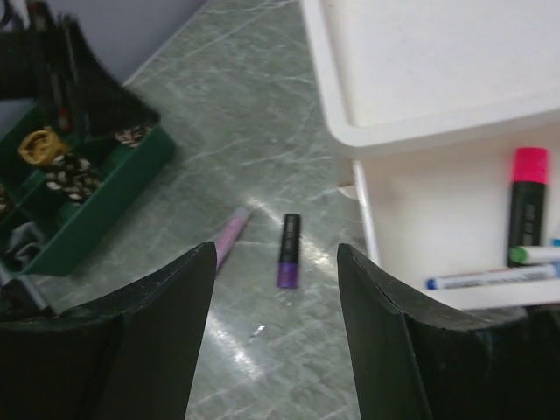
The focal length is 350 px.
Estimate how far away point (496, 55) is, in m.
0.259
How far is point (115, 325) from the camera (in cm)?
6.6
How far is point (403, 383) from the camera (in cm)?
6.4
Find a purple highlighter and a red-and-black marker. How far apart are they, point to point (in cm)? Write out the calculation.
Purple highlighter: pixel (289, 262), depth ≈ 46.7 cm
Red-and-black marker: pixel (529, 177), depth ≈ 28.6 cm
Gap across the image ≈ 22.5 cm
Depth gap = 46.7 − 28.6 = 18.1 cm
Distance = √(gap across the image² + depth gap²) = √(22.5² + 18.1²) = 28.9 cm
